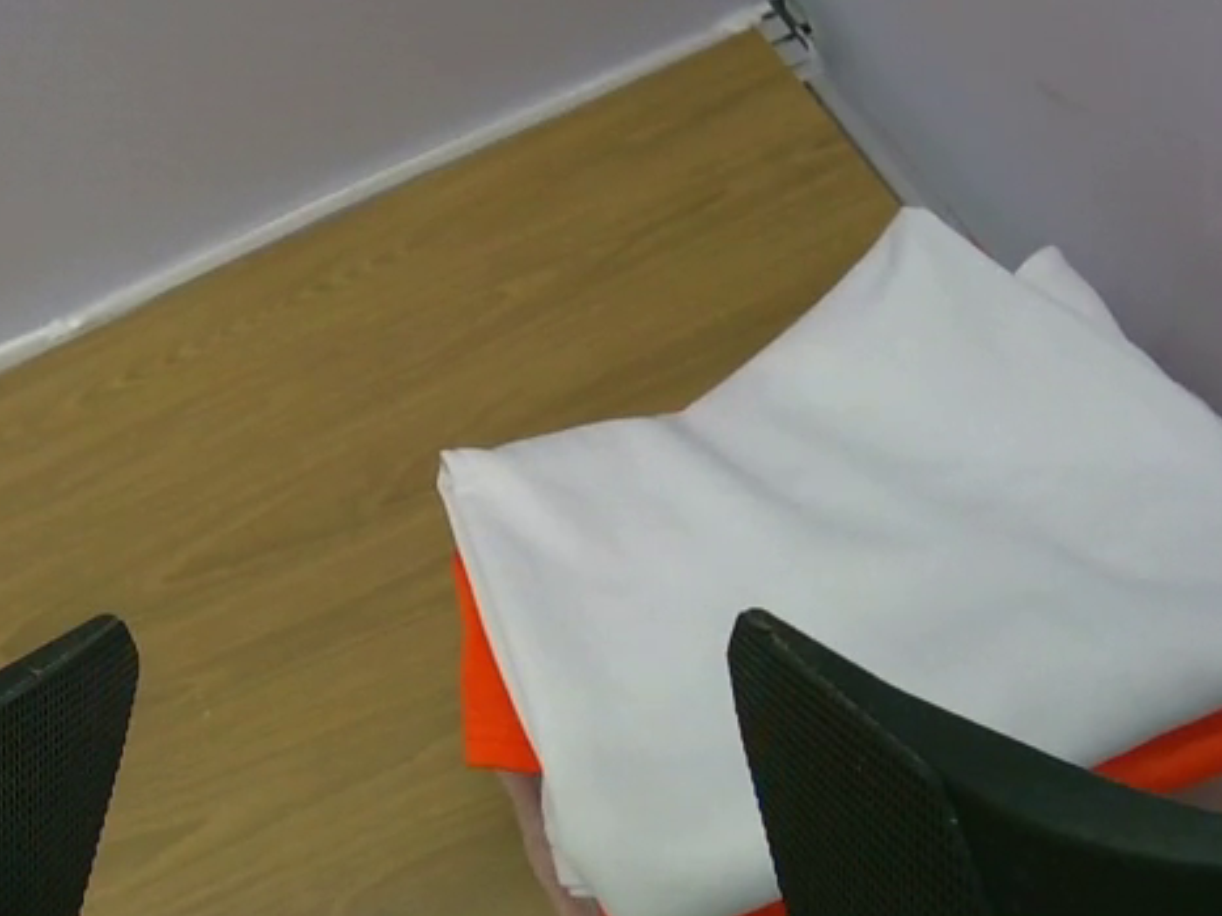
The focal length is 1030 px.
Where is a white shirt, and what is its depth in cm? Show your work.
Location: (880, 545)
Endpoints: (514, 699), (1196, 403)
Apparent size = sqrt((1196 - 514)**2 + (699 - 403)**2) = 743 px
Physical size ~ 23.7 cm
Depth = focal length * physical size / apparent size = 1030 * 23.7 / 743 = 32.9 cm
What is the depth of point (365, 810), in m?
0.455
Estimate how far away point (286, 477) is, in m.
0.576
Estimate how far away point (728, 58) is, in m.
0.639
